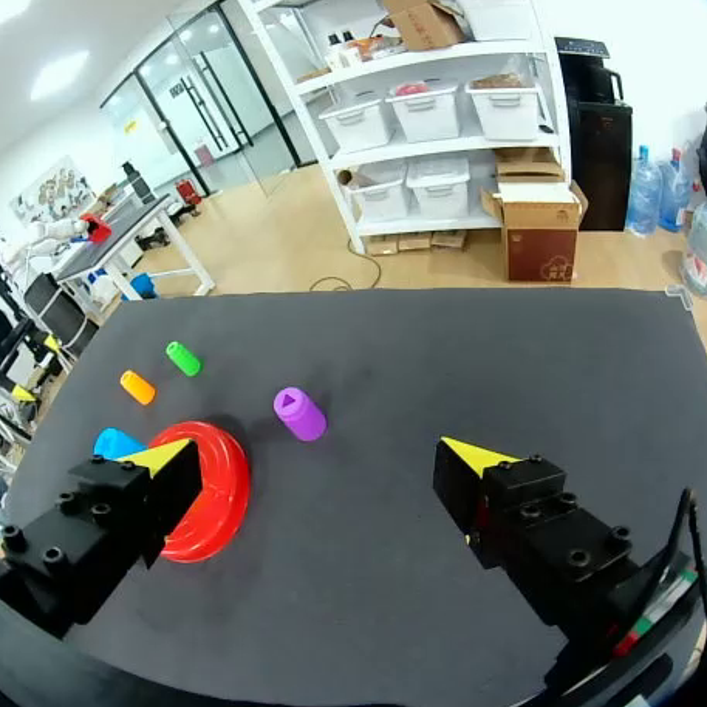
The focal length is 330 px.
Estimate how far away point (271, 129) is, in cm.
359.6
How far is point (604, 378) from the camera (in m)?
0.23
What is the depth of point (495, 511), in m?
0.07
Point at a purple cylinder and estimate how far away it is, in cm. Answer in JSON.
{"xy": [302, 412], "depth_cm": 29.4}
